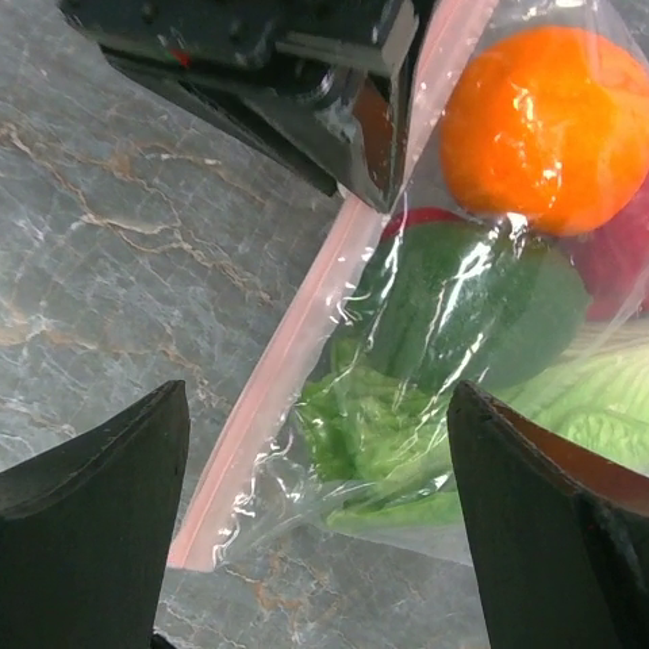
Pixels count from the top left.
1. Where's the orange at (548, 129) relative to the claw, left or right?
I'd say right.
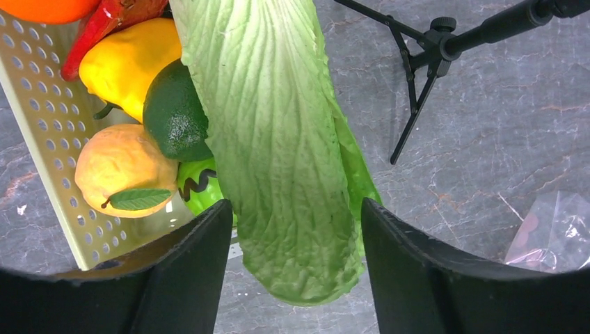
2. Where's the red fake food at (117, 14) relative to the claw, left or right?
I'd say left.
